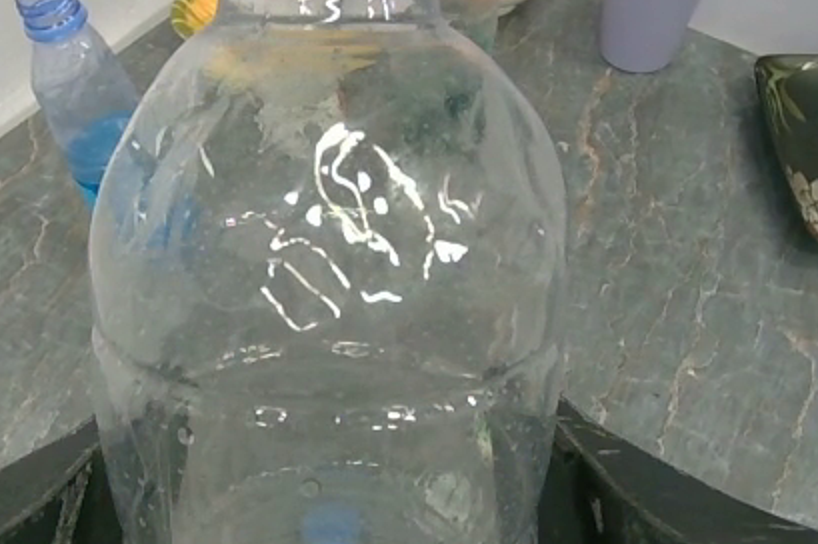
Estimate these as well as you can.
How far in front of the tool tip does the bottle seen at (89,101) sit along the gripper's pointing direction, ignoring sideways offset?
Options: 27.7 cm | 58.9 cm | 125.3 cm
27.7 cm
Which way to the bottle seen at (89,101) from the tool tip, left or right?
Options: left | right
left
